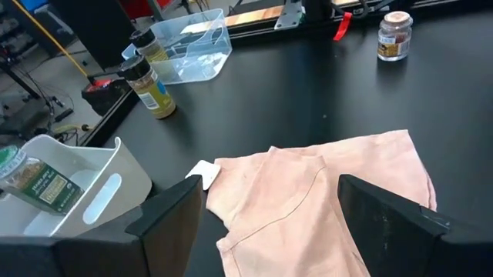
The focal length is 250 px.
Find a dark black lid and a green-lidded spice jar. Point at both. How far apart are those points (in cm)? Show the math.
Dark black lid: pixel (134, 68), depth ~ 38.0 cm
Green-lidded spice jar: pixel (31, 180), depth ~ 30.5 cm
Offset across the image ~ 18.4 cm
Depth offset = 38.0 - 30.5 = 7.5 cm
Total distance = sqrt(offset across the image**2 + depth offset**2) = sqrt(18.4**2 + 7.5**2) = 19.9 cm
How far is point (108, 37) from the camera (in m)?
2.617
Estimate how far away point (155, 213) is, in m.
0.069
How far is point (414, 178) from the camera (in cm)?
23.2
